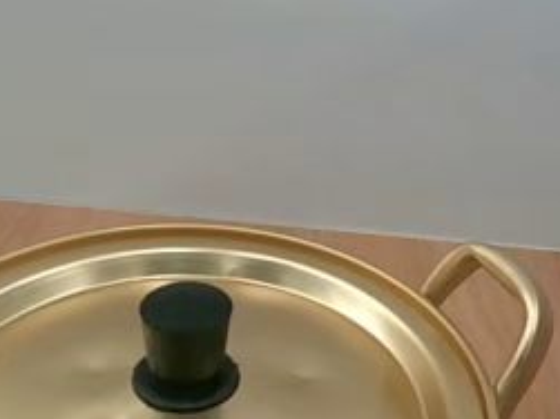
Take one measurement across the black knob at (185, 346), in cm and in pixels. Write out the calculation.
Actual size ≈ 3.2 cm
Edges: (185, 281), (185, 411)
Size in pixels = 411 − 281 = 130 px
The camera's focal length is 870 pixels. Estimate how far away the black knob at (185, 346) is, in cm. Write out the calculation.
Depth = focal length × actual size ÷ size in pixels = 870 × 3.2 ÷ 130 = 21.4 cm
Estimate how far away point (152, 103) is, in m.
0.406
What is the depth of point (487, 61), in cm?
40.0
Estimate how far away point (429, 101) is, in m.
0.410
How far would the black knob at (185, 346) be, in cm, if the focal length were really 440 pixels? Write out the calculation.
Depth = focal length × actual size ÷ size in pixels = 440 × 3.2 ÷ 130 = 10.8 cm
